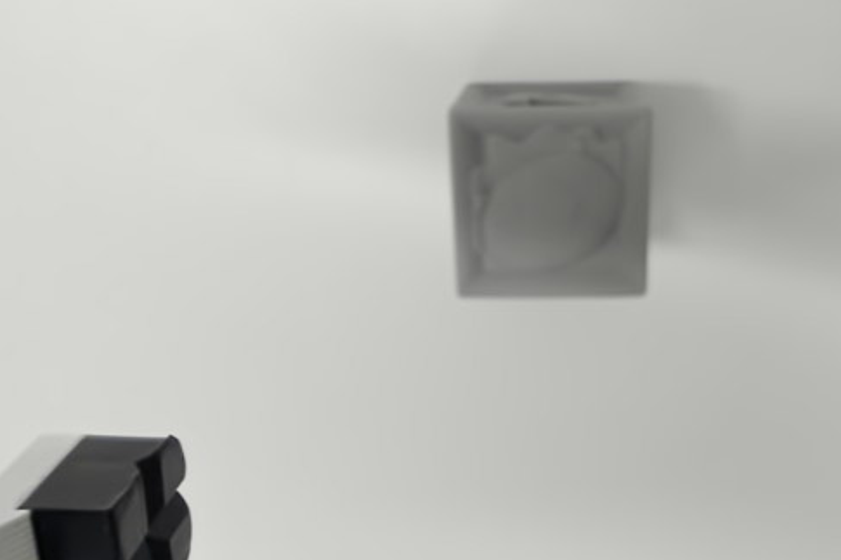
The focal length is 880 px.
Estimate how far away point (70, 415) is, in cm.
31.7
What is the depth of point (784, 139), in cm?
28.3
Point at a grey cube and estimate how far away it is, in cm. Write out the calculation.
Pixel: (548, 156)
Edge pixels: (455, 189), (647, 189)
Size in the image = 647 - 455 = 192 px
Actual size ≈ 5.2 cm
Depth = focal length × actual size / size in the image = 880 × 5.2 / 192 = 23.8 cm
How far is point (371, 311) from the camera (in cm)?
30.3
